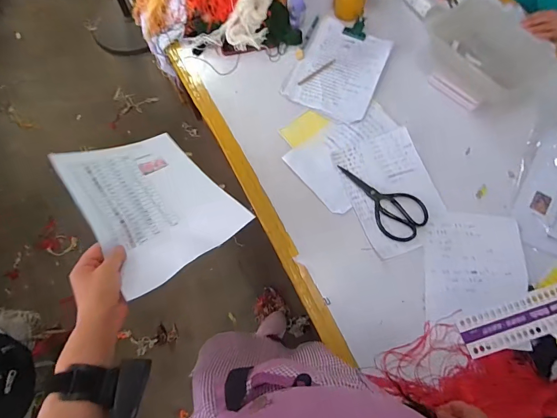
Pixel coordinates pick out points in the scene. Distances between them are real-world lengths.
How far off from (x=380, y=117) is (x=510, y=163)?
1.154ft

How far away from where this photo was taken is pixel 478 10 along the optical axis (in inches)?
39.47

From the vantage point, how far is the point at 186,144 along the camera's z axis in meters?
1.662

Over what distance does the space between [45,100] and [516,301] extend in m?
2.064

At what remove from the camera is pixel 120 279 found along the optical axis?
476mm

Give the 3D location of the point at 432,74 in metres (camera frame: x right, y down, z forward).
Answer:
(0.432, -0.378, 0.977)

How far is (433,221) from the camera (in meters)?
0.826

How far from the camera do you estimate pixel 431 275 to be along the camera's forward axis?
0.783 metres

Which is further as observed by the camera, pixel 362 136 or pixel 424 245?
pixel 362 136

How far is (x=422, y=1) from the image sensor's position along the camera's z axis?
106.7cm

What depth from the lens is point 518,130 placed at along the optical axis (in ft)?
3.086

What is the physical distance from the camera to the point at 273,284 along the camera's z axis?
1.424 meters

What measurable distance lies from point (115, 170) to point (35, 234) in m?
1.197

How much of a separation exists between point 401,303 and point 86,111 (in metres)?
1.671

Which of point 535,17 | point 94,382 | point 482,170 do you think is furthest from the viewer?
point 535,17

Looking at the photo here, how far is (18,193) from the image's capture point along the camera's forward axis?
1.547 metres

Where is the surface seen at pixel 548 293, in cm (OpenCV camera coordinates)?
(58.2, 18.2, 75.1)

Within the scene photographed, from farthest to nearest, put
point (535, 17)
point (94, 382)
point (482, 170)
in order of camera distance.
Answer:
point (535, 17)
point (482, 170)
point (94, 382)

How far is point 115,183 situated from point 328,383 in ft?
1.474

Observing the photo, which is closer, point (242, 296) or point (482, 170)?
point (482, 170)

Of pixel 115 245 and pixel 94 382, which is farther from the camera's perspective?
pixel 115 245

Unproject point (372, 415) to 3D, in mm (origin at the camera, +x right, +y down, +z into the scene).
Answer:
(87, 192, 324)

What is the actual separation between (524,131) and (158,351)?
140.5 cm
